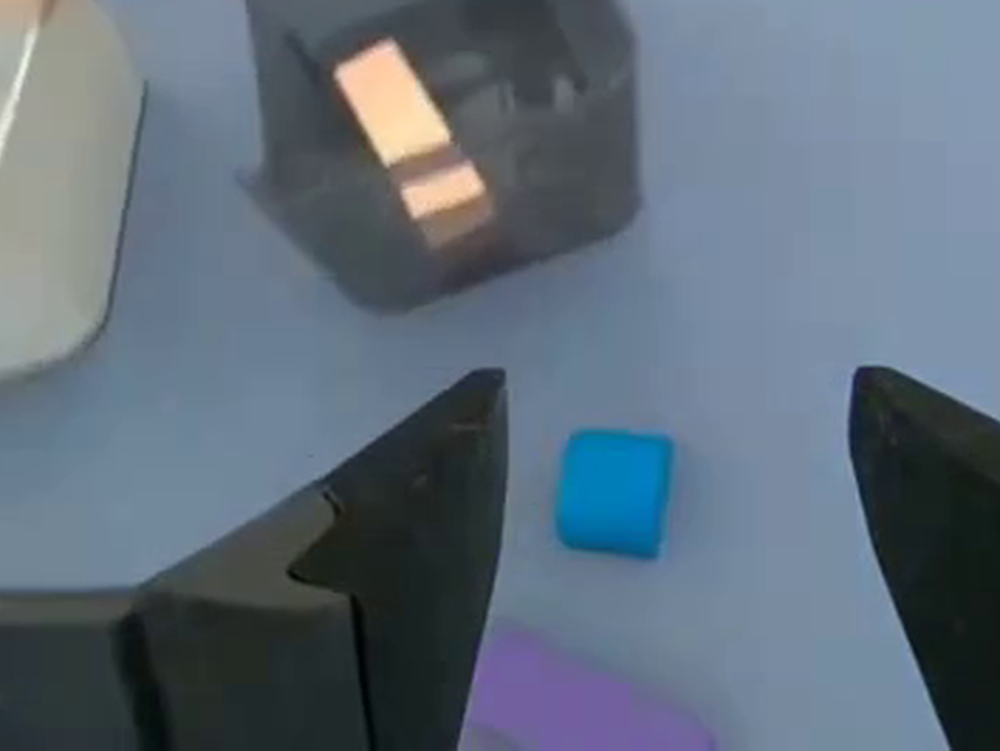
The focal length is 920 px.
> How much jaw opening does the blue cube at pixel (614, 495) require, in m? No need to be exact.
0.03
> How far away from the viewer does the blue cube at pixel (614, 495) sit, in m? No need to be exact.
0.27
